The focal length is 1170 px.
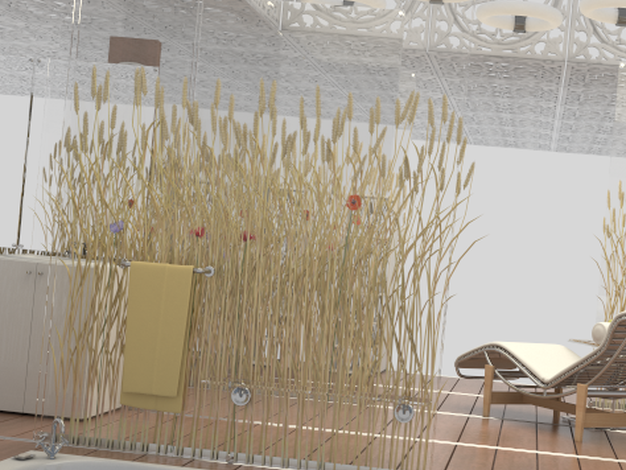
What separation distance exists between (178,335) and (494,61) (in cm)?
582

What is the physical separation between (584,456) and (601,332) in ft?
2.76

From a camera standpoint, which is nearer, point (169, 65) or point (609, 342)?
point (169, 65)

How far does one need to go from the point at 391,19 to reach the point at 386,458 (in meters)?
1.94

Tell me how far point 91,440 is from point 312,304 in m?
1.17

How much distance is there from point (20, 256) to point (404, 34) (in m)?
2.42

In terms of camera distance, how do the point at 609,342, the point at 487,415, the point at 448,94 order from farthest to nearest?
1. the point at 487,415
2. the point at 609,342
3. the point at 448,94

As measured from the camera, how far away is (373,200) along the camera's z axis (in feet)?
17.0

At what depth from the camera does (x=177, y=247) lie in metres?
5.33

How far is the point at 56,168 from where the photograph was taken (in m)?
6.75

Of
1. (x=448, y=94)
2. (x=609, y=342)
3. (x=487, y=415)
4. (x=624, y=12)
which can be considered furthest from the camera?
(x=624, y=12)

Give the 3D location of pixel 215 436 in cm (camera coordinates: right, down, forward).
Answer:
(-43, 90, 527)

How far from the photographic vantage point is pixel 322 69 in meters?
5.23

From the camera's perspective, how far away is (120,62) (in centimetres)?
541

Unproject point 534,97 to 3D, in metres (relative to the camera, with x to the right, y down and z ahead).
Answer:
(2.30, -1.44, 12.08)

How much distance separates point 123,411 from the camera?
5.35 meters

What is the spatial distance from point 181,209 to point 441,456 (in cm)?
184

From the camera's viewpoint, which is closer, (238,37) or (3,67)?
(238,37)

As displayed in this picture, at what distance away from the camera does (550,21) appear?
9333mm

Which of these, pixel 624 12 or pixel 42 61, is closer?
pixel 42 61

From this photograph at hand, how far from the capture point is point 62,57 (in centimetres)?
679

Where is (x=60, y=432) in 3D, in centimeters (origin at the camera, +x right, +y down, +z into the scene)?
(-105, 82, 500)

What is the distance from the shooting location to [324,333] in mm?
5193
